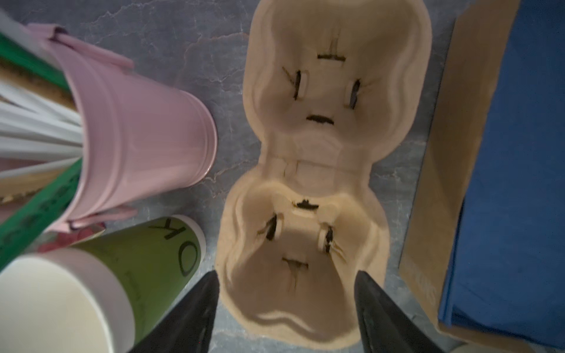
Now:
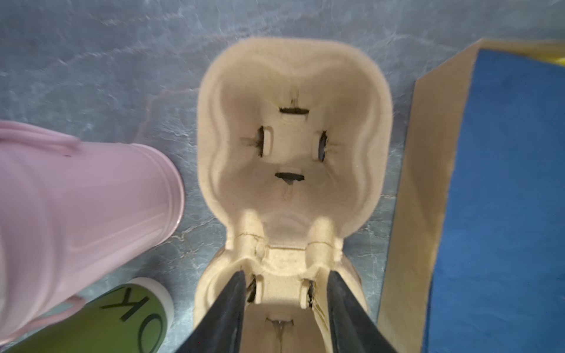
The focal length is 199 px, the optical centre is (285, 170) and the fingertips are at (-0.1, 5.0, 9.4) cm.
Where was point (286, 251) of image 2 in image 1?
[316, 168]
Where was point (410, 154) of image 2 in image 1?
[444, 94]
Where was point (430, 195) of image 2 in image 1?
[465, 125]
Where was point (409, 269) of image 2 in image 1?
[437, 202]
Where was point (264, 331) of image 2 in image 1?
[280, 268]
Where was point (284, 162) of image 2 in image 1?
[317, 105]
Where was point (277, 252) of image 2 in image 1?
[307, 168]
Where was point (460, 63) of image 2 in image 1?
out of view
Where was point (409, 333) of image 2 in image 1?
[434, 262]
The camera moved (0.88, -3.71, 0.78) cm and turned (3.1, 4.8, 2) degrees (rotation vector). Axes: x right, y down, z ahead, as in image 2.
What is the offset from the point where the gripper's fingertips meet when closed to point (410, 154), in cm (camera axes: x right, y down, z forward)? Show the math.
Match in image 1: (444, 94)
Lens distortion: small, but non-square pixels can throw off triangulation
Estimated depth ≈ 15.4 cm
Right of the camera = (x − centre x) × depth ÷ focal length = (410 − 285) × 15.4 ÷ 199 = 9.7 cm
Down from the camera = (y − centre y) × depth ÷ focal length = (154 − 170) × 15.4 ÷ 199 = -1.2 cm
From the fingertips = (right, down, depth) − fingertips = (9.7, -1.2, 15.4) − (-0.1, 5.0, 9.4) = (9.8, -6.2, 6.0) cm
Between the fingers? no
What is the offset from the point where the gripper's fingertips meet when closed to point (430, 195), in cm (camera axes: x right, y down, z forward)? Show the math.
Match in image 1: (465, 125)
Lens distortion: small
Corrected for the turn = (465, 125) rotated by (-3.1, -4.8, -2) degrees = (434, 133)
Parallax in y = 133 − 195 = -62 px
Pixels from centre = 133 − 170 = -37 px
Depth = (focal length × move down − pixels from centre × move ahead) ÷ parallax = (199 × (-3.71) − (-37) × 0.78) ÷ (-62) = (-738.29 − (-28.86)) ÷ (-62) = -709.43 ÷ (-62) = 11.4 cm
Right of the camera = (x − centre x) × depth ÷ focal length = (430 − 285) × 11.4 ÷ 199 = 8.3 cm
Down from the camera = (y − centre y) × depth ÷ focal length = (195 − 170) × 11.4 ÷ 199 = 1.4 cm
From the fingertips = (right, down, depth) − fingertips = (8.3, 1.4, 11.4) − (-0.1, 5.0, 9.4) = (8.4, -3.6, 2.0) cm
Between the fingers? no
